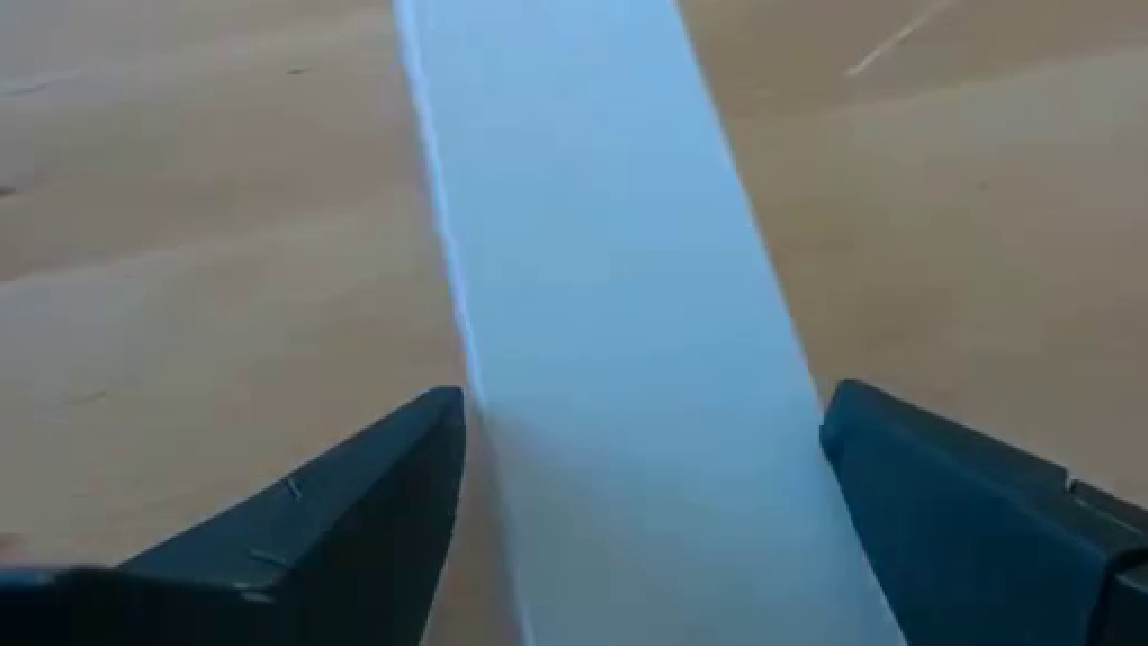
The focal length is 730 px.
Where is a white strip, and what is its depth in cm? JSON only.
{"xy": [696, 586], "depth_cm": 10.3}
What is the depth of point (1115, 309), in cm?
12.6
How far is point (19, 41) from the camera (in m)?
0.15
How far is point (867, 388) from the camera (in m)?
0.10
